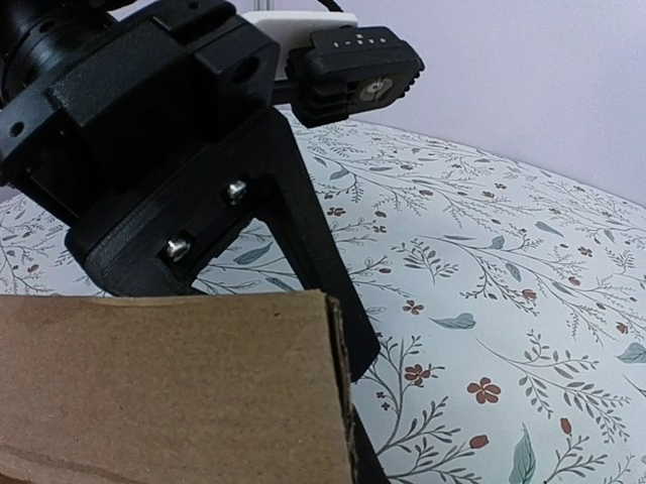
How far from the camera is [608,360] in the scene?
15.0 cm

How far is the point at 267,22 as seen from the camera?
0.098 meters

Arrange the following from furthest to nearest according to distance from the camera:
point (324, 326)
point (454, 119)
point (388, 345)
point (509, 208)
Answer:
point (454, 119), point (509, 208), point (388, 345), point (324, 326)

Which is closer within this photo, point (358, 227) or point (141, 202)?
point (141, 202)

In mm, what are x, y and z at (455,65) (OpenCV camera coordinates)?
(206, -274, 466)

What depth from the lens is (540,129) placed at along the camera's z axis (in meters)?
0.424

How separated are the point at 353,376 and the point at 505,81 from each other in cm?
50.5

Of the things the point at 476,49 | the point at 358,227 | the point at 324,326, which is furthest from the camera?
the point at 476,49

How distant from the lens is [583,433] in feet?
0.380

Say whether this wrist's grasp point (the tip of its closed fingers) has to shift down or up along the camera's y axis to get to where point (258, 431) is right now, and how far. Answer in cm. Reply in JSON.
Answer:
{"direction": "up", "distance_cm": 2.0}

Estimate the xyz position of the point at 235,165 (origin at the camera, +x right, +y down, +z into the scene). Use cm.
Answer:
(-2.2, -1.9, 8.3)

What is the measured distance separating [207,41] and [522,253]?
0.269 metres

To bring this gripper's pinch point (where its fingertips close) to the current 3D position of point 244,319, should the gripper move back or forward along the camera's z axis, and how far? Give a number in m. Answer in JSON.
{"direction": "back", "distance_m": 0.026}

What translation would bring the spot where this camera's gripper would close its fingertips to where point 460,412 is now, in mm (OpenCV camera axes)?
(62, 27, 44)

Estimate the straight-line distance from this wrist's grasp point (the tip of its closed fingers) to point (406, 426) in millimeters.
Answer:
61

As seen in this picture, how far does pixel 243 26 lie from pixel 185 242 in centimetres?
5.3

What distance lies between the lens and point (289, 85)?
0.114 m

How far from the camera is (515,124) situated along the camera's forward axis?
0.448 metres

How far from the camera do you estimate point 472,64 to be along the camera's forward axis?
448mm

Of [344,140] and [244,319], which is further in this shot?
[344,140]

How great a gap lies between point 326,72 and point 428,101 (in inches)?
19.02

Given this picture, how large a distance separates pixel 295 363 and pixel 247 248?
0.197m

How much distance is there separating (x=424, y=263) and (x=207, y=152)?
19.2 cm

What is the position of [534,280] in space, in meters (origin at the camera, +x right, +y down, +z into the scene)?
(0.154, 0.030, 0.219)

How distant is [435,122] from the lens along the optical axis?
1.744ft

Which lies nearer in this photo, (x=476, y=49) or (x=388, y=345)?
(x=388, y=345)

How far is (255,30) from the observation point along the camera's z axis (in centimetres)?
6.8
